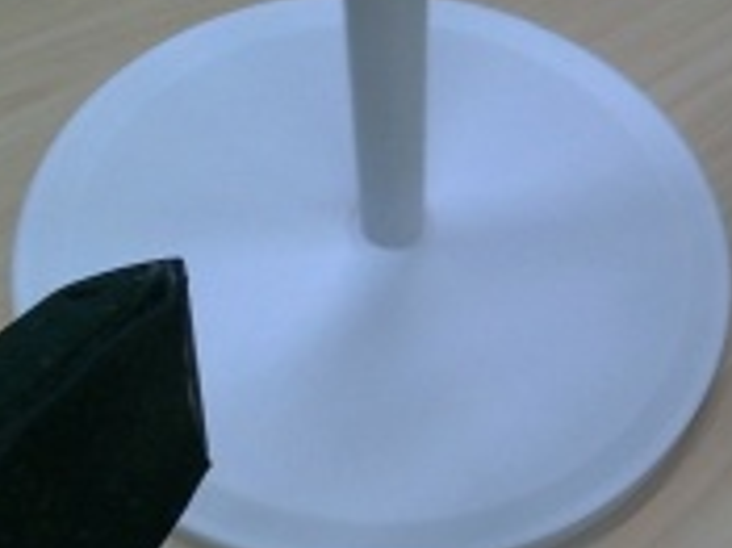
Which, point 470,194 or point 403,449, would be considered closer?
point 403,449

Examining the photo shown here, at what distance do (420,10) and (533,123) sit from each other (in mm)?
107

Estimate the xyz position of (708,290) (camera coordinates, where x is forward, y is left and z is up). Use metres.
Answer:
(0.262, -0.104, -0.005)

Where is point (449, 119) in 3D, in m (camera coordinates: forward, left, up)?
(0.303, -0.029, 0.051)

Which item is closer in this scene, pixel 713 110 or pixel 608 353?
pixel 608 353

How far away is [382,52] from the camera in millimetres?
210

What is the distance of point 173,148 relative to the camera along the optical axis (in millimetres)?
293

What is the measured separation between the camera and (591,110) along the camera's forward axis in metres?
0.307

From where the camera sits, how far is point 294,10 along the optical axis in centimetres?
33.1

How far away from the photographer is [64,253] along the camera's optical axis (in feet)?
0.890

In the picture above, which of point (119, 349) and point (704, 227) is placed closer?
point (119, 349)

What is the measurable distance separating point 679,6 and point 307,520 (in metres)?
0.256

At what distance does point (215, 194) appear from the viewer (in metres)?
0.284

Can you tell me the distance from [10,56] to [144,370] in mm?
273

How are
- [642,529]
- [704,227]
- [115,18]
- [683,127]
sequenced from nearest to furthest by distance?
[642,529]
[704,227]
[683,127]
[115,18]

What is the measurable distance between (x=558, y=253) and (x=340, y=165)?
7.4cm

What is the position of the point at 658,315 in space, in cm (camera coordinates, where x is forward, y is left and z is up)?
(25.8, -8.7, -1.2)

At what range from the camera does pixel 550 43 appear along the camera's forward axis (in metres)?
0.322

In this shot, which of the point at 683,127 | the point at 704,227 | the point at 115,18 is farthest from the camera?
the point at 115,18

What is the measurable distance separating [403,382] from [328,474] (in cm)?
3.2

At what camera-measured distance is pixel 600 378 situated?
0.247 meters

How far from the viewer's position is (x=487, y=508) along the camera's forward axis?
0.227m
